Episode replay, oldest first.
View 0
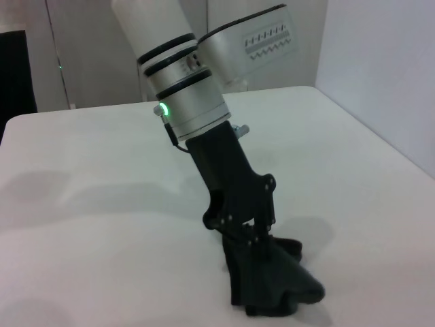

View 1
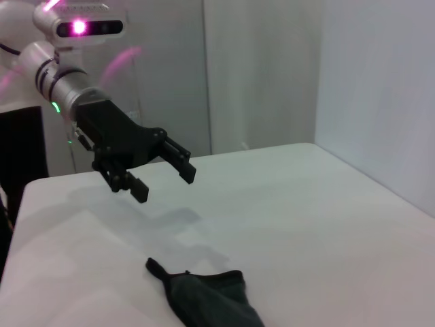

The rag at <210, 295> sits 44.2 cm from the camera.
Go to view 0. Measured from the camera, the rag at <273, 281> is 36.7 cm away.
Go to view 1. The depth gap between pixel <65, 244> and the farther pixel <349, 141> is 21.7 cm.
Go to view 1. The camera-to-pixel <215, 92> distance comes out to 190.3 cm.
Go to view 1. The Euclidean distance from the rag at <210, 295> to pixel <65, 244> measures 23.2 cm.
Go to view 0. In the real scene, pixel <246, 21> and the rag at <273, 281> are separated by 22.2 cm, point to point.
